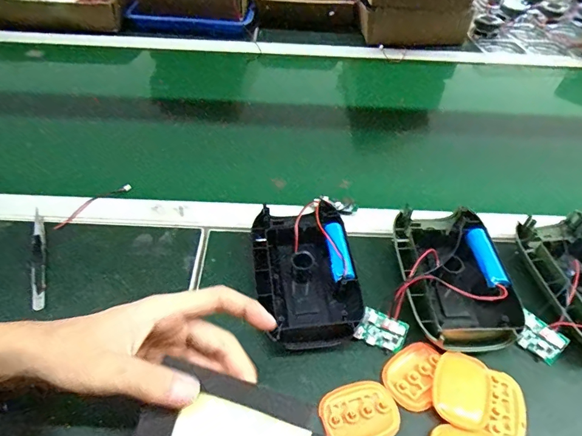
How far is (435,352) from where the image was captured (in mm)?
375

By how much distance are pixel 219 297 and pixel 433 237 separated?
0.247 m

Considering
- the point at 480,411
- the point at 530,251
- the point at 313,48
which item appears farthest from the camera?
the point at 313,48

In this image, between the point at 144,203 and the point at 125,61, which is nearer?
the point at 144,203

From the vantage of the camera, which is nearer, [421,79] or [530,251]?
[530,251]

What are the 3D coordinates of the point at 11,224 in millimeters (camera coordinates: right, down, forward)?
(-297, 7, 449)

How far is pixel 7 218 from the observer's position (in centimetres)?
45.2

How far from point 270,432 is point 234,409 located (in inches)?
0.93

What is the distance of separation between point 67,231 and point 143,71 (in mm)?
426

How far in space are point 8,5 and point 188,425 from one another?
2.095ft

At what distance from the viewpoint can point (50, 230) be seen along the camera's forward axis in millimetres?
449

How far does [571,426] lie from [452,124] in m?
0.553

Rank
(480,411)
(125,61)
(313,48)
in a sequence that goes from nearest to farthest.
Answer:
(480,411), (125,61), (313,48)

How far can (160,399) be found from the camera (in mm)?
234

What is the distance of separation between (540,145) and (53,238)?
810 millimetres

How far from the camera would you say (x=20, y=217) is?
0.453 meters

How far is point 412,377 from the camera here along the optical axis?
0.362 metres

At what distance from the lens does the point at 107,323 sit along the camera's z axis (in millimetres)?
267

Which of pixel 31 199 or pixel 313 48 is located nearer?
pixel 31 199

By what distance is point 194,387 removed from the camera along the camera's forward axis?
0.236 meters

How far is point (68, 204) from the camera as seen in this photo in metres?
0.467

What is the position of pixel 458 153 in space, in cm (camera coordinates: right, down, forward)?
(32.3, -12.3, 81.4)

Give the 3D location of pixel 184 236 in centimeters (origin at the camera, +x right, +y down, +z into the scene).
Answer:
(-11.7, 2.0, 46.5)
